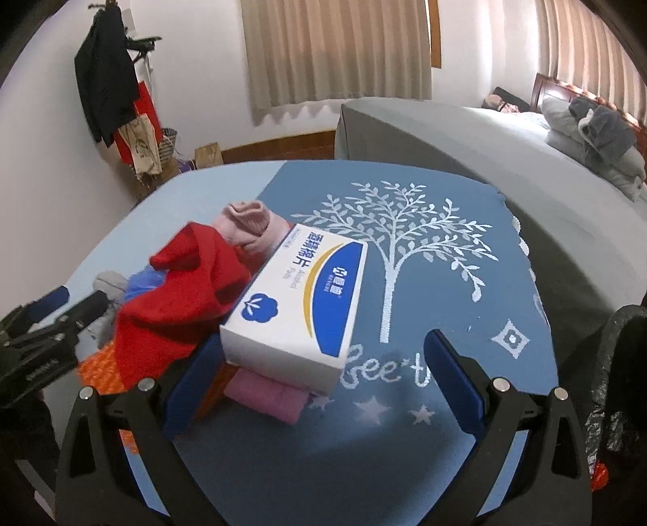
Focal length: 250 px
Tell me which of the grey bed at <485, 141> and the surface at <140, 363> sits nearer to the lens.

The surface at <140, 363>

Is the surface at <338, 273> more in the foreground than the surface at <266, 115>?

Yes

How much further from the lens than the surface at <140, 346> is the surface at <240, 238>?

4.7 cm

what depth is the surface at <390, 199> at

27.0 cm

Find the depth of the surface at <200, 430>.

11.0 cm

